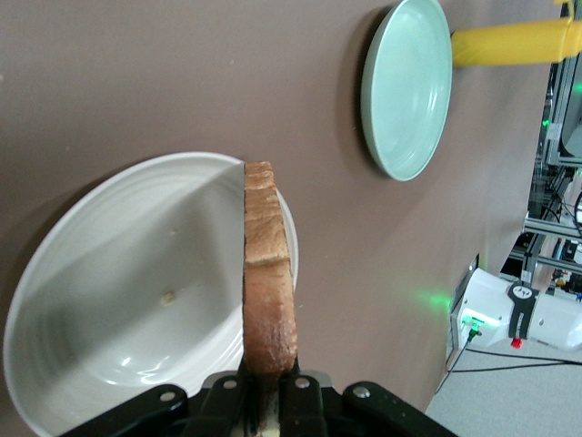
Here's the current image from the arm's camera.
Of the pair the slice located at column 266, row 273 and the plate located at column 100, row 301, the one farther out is the plate.
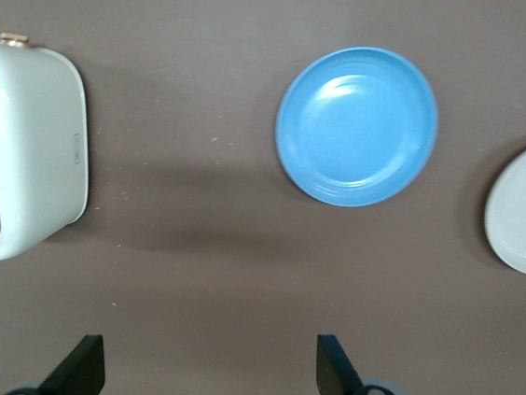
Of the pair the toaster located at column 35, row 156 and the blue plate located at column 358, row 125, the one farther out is the blue plate.
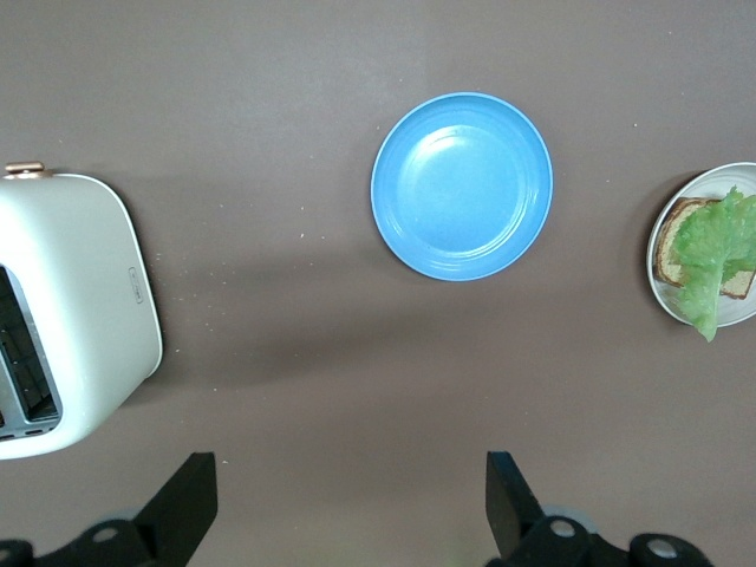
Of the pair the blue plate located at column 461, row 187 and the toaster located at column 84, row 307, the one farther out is the blue plate.
